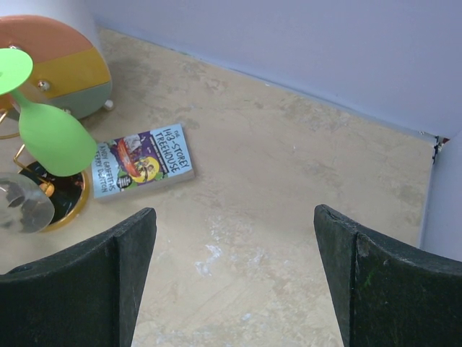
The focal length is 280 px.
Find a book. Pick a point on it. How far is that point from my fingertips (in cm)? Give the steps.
Where the fingertips would meet: pixel (233, 207), depth ≈ 15.0 cm
Book: pixel (153, 158), depth ≈ 58.7 cm
Ahead = object depth − fingertip depth = 58.7 − 15.0 = 43.7 cm
Right of the fingertips ≈ -16.9 cm
Down from the fingertips ≈ -5.4 cm
Total distance = √(ahead² + right² + down²) = √(43.7² + (-16.9)² + (-5.4)²) = 47.2 cm
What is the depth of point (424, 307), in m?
0.062
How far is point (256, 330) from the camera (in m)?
0.474
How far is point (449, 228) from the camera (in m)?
0.515
